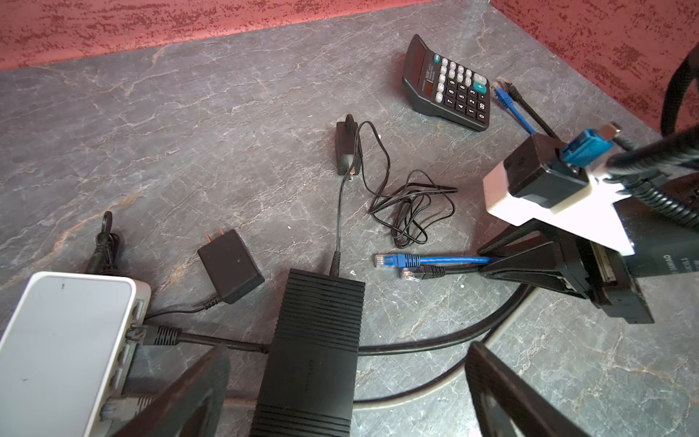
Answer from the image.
Looking at this frame, how far are the fingertips from the white box at (57,340)? Use a full sentence.
Answer: Right now, the white box at (57,340) is 212mm from the gripper tips.
Need the left-right offset of the black ribbed switch at (314,349) wrt the fingertips. Use a full sentence.
Answer: Relative to the jaws, the side-to-side position of the black ribbed switch at (314,349) is 23mm to the left.
